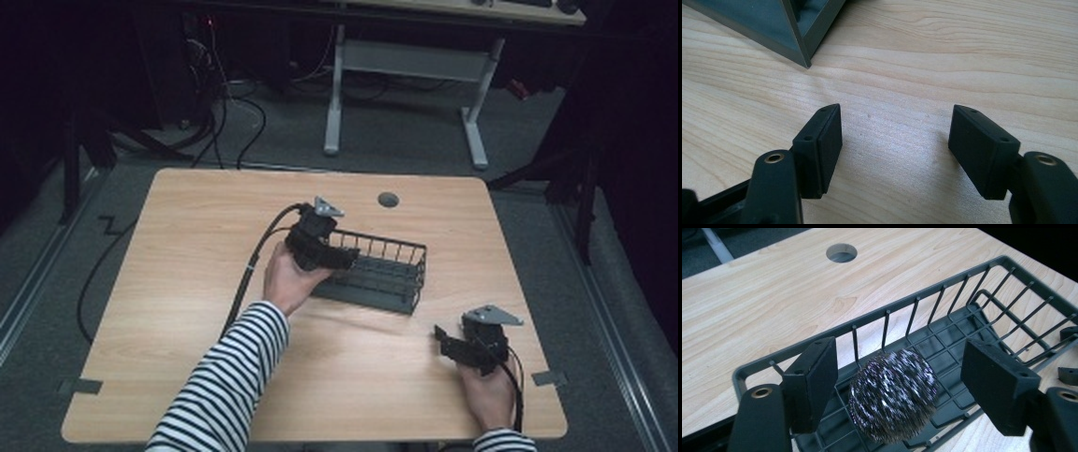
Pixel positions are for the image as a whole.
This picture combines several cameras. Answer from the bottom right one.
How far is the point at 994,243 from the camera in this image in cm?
36.5

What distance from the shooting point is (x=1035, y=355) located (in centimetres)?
24.9

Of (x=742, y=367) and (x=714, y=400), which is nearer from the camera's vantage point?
(x=742, y=367)

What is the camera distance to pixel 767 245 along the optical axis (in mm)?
1282

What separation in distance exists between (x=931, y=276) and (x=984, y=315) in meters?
0.116

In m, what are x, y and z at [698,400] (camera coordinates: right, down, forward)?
(-0.177, 0.060, 0.197)

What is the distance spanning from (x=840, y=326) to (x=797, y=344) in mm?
25

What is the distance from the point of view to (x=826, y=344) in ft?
0.294

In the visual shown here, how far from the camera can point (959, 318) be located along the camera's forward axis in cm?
22.1

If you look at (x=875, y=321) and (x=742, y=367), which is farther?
(x=875, y=321)

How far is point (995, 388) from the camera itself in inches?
2.98

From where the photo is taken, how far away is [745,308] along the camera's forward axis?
0.255 meters

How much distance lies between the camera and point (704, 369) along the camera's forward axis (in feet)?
0.698

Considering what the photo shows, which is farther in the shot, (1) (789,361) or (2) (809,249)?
(2) (809,249)

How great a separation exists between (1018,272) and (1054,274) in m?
0.236

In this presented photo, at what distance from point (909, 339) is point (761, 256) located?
26.2 cm

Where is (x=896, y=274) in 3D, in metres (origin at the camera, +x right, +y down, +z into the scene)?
(0.026, -0.099, 0.305)
